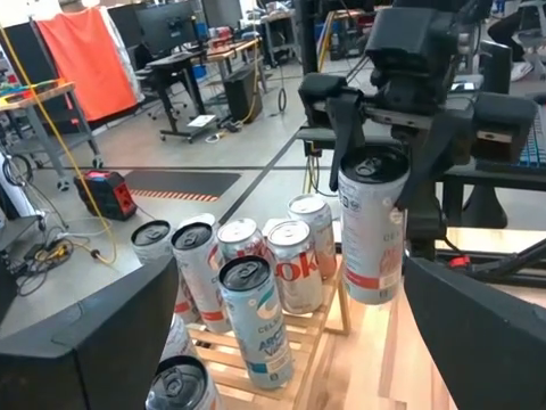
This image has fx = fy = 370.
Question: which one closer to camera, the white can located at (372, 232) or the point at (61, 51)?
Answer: Looks like the white can located at (372, 232).

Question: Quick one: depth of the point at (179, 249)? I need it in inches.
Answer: Somewhere near 17.2 inches.

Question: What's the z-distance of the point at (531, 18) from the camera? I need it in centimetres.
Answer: About 395.1 centimetres.

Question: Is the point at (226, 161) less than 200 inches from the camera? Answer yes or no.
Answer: Yes.

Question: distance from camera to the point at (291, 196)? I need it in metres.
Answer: 2.849 metres, roughly.

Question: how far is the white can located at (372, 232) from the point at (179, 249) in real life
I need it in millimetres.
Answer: 234 millimetres or so.

